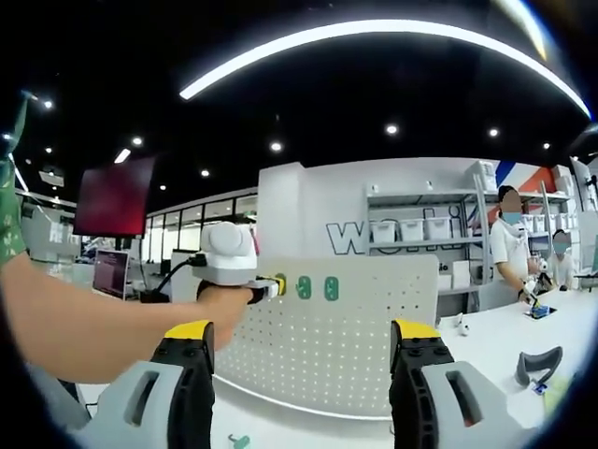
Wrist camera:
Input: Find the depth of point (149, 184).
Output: 2.0 ft
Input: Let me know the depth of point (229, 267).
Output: 0.7 ft
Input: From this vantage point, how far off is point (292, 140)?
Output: 10.3 ft
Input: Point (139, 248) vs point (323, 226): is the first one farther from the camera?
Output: yes
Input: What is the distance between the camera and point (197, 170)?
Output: 12.8 ft
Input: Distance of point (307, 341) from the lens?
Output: 1.1 ft
